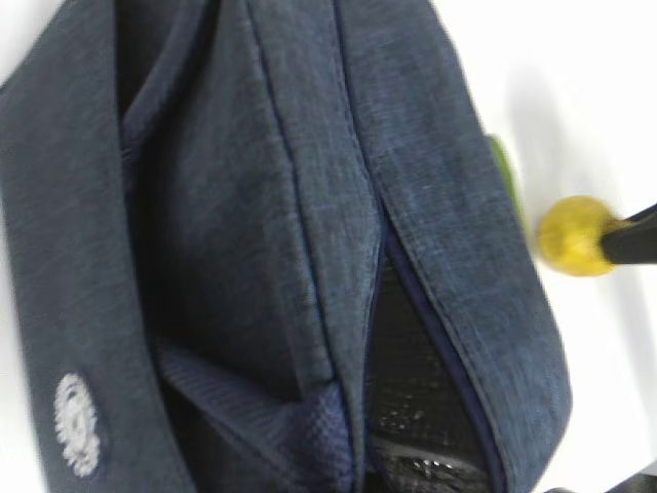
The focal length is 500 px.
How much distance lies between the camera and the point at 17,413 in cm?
27.9

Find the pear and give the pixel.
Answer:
(577,237)

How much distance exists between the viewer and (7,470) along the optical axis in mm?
273

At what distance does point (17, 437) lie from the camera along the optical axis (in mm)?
278
